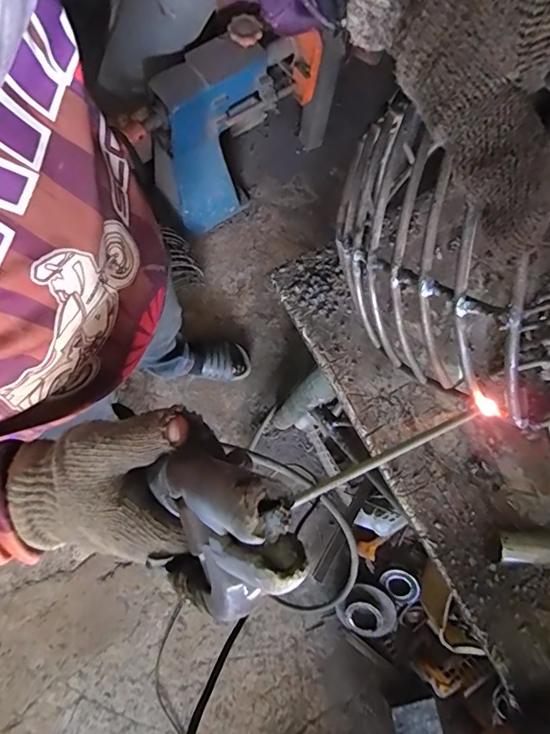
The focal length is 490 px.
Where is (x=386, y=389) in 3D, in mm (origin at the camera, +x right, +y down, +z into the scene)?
(84, 17, 363)

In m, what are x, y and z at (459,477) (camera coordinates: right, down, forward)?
(0.135, 0.081, 0.355)

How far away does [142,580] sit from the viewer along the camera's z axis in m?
1.144

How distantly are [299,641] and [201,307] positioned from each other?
852 millimetres

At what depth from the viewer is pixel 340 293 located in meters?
0.373

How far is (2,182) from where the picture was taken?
0.237 m

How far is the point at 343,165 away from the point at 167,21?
0.637 meters

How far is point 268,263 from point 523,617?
112.8 cm

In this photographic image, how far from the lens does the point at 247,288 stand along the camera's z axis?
4.333 ft

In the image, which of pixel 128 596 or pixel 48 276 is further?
pixel 128 596

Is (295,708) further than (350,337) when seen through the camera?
Yes

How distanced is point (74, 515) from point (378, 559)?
0.975 m

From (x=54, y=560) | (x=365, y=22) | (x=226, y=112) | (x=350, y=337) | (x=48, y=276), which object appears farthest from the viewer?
(x=54, y=560)

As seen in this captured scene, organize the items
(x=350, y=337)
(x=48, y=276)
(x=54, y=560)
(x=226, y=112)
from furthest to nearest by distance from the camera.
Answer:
(x=54, y=560), (x=226, y=112), (x=350, y=337), (x=48, y=276)

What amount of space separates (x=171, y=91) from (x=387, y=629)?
4.000 ft

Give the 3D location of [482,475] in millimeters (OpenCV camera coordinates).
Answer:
(153, 80, 357)

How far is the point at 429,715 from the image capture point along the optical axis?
1.011 metres

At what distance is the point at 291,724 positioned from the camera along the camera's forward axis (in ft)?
3.561

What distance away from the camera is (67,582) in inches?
44.44

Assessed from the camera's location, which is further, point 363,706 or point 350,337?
point 363,706

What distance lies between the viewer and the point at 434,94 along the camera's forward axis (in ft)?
0.592

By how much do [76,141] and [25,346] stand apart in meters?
0.113

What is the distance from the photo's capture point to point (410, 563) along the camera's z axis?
3.608 ft
